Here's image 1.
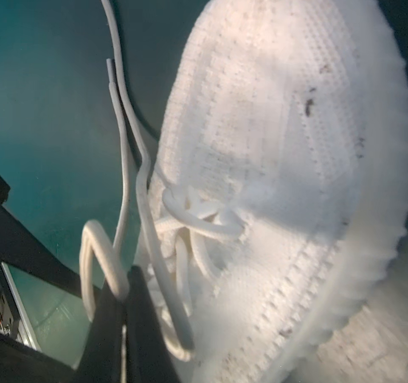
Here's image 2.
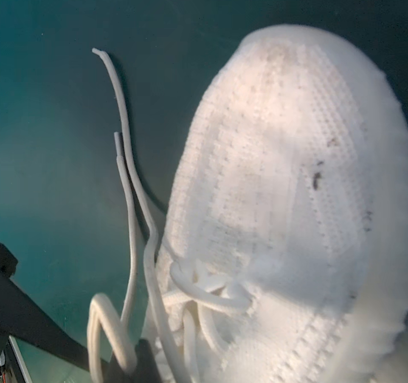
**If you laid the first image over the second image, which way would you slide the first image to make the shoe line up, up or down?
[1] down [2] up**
1

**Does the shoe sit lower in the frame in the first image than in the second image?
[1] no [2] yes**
1

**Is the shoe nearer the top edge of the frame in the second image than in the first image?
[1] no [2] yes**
1

